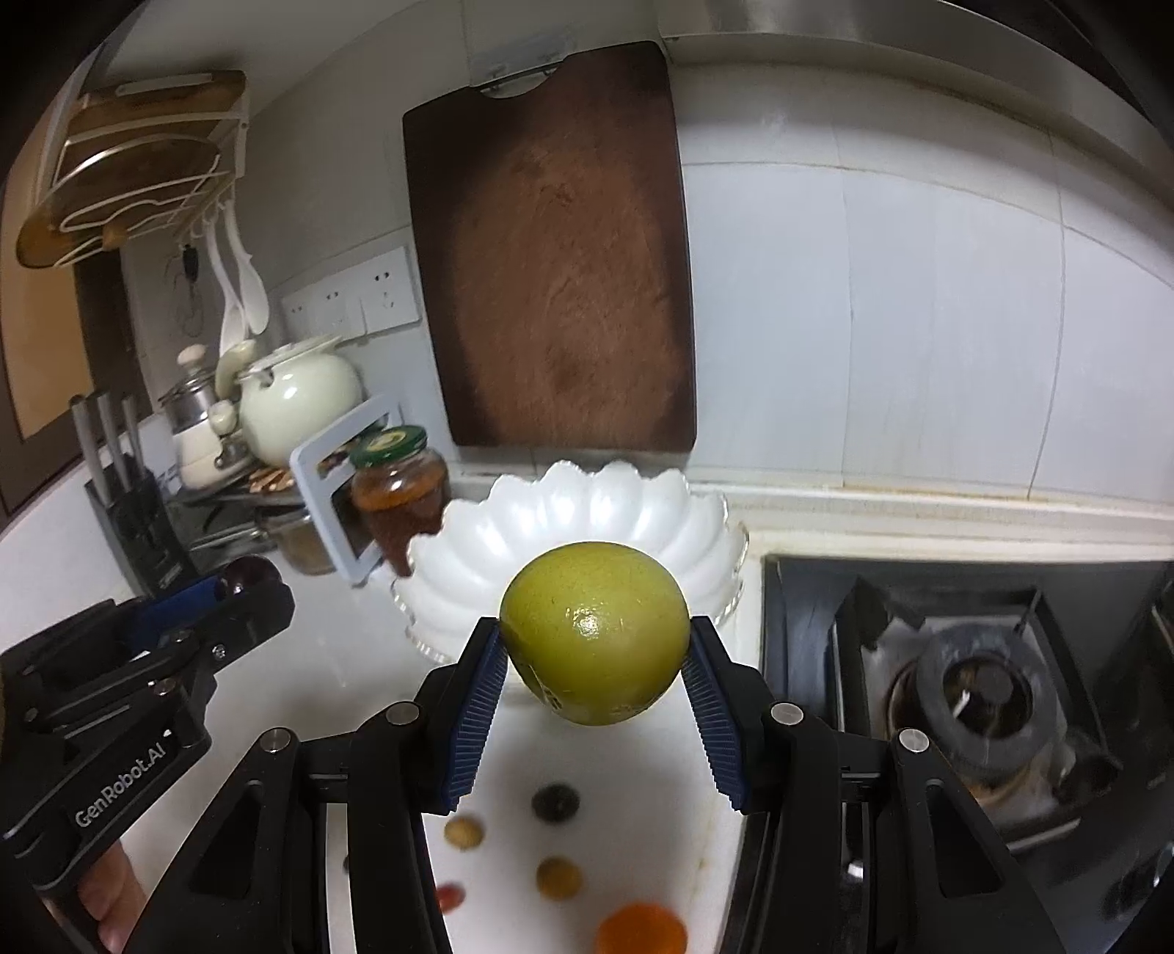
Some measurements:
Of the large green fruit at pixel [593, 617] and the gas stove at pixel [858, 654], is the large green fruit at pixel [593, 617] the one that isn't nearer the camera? No
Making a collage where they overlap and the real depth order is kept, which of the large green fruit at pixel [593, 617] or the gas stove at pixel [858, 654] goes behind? The gas stove
